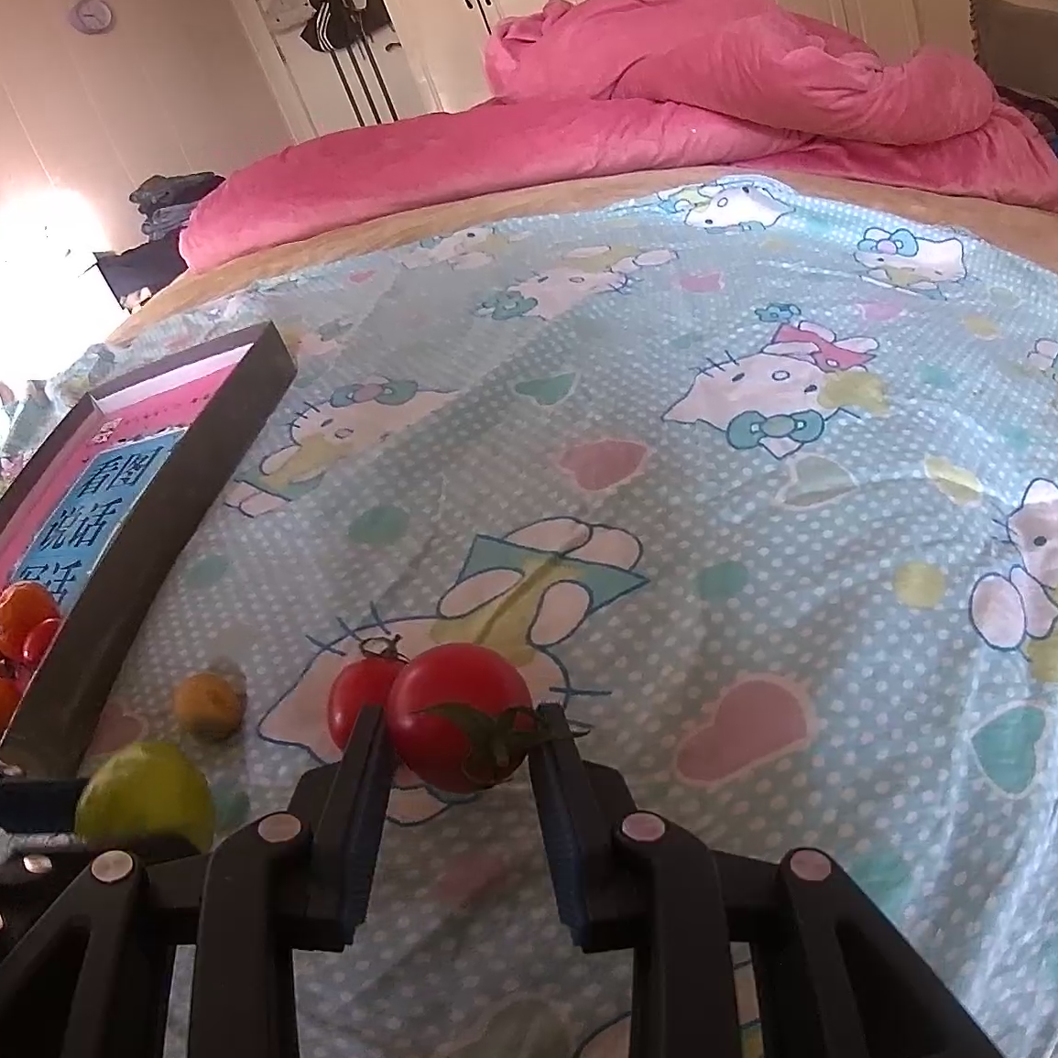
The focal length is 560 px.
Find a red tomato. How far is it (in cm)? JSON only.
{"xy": [447, 702], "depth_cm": 10.4}
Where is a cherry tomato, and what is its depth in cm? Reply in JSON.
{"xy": [365, 681], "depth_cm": 15.4}
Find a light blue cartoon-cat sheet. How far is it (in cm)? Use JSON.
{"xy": [828, 507], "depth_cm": 15.9}
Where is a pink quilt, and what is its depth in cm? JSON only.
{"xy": [569, 102], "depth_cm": 54.9}
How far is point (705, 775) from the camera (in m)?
0.122
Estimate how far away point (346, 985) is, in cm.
11.0
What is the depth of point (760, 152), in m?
0.456
